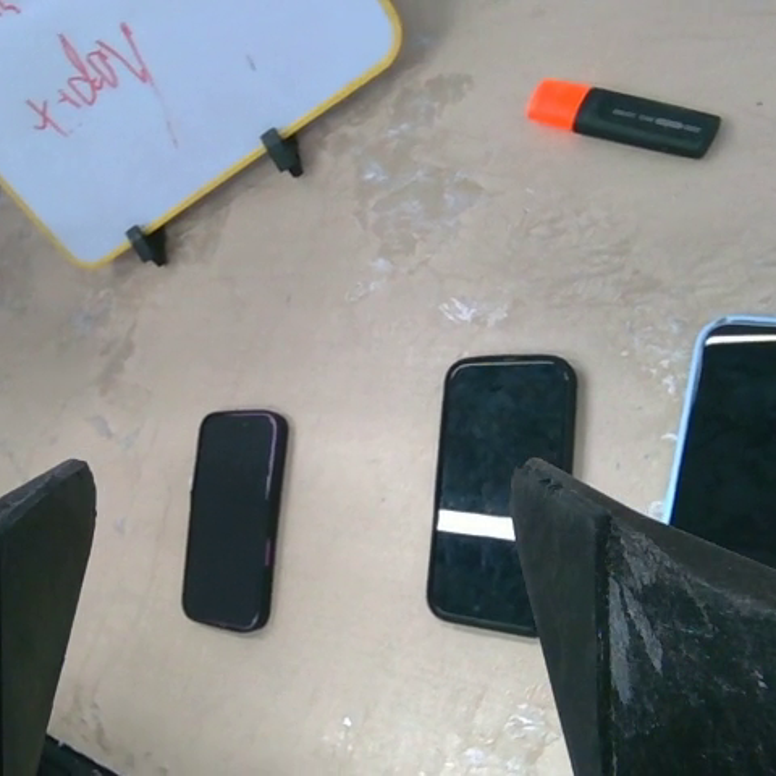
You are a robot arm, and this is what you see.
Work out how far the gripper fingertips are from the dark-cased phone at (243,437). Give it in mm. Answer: 357
